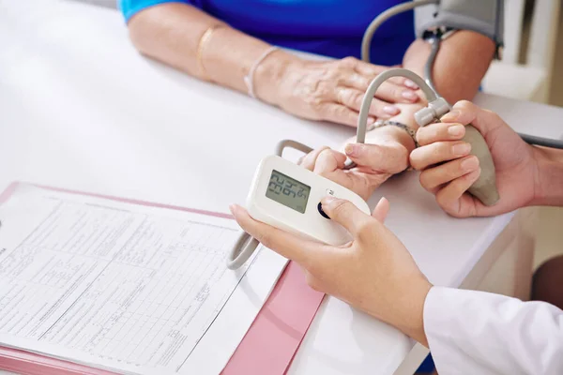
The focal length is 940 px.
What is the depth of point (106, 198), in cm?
93.1
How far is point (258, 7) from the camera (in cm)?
116.1
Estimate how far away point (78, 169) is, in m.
0.983
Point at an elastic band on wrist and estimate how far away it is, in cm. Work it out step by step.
Location: (253, 68)
Edges: (249, 96), (272, 46)
Size in the image = √((272 − 249)² + (96 − 46)²) = 55 px
Physical size ≈ 6.2 cm
Distance = focal length × physical size / size in the image = 940 × 6.2 / 55 = 106.0 cm
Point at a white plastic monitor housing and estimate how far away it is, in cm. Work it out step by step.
Location: (311, 207)
Edges: (252, 182), (369, 214)
Size in the image = √((369 − 252)² + (214 − 182)²) = 121 px
Physical size ≈ 10.1 cm
Distance = focal length × physical size / size in the image = 940 × 10.1 / 121 = 78.5 cm
